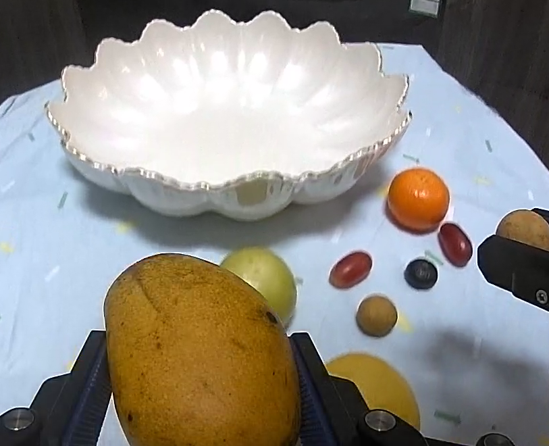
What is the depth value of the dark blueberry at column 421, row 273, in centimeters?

24.9

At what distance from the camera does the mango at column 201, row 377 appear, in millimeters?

85

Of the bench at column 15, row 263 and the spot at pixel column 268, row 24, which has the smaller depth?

bench at column 15, row 263

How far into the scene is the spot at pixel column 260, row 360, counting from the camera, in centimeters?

9.1

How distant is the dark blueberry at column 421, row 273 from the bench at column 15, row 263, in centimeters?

26.8

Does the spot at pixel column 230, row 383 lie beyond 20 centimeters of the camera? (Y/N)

N

